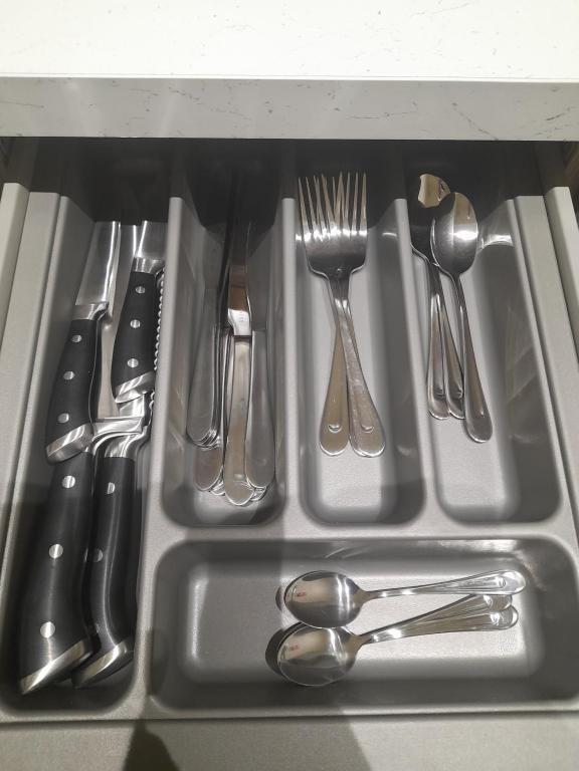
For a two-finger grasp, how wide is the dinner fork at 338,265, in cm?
The estimated width of the dinner fork at 338,265 is 2.8 centimetres.
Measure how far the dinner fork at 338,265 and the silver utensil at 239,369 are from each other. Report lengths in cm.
The direct distance between the dinner fork at 338,265 and the silver utensil at 239,369 works out to 11.4 centimetres.
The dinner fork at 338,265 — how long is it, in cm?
The estimated length of the dinner fork at 338,265 is 20.8 centimetres.
